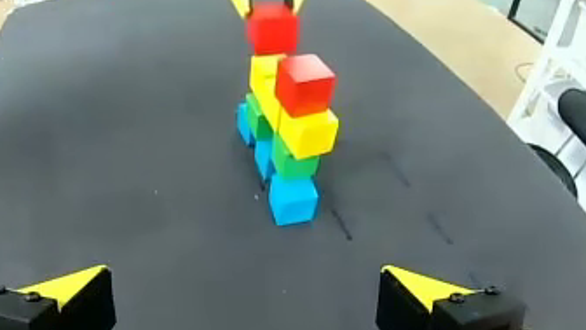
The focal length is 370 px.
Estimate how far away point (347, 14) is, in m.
0.60
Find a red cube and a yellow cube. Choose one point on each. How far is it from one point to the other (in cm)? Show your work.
Red cube: pixel (304, 81), depth ≈ 23.1 cm
Yellow cube: pixel (307, 137), depth ≈ 25.0 cm
Offset across the image ≈ 3.5 cm
Depth offset = 25.0 - 23.1 = 1.9 cm
Straight-line distance = sqrt(offset across the image^2 + depth offset^2) = sqrt(3.5^2 + 1.9^2) = 4.0 cm
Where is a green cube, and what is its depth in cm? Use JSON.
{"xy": [292, 168], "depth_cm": 27.5}
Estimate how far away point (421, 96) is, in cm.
43.5
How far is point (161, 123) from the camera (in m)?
0.37
